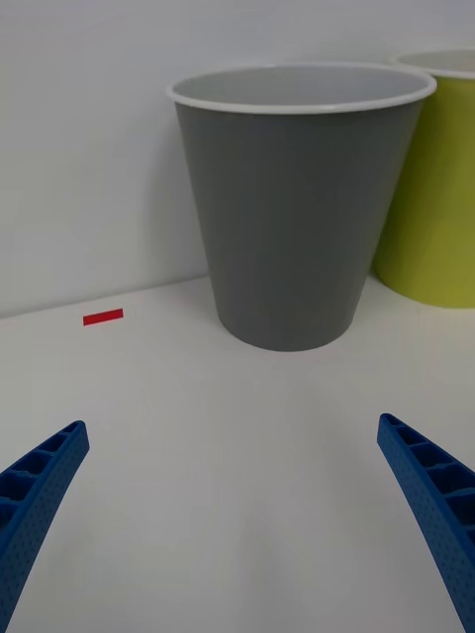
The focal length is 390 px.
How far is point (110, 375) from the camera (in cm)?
38.6
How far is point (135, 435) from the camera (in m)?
0.329
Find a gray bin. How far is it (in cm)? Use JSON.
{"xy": [291, 209], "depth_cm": 29.1}
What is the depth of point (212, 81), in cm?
37.1
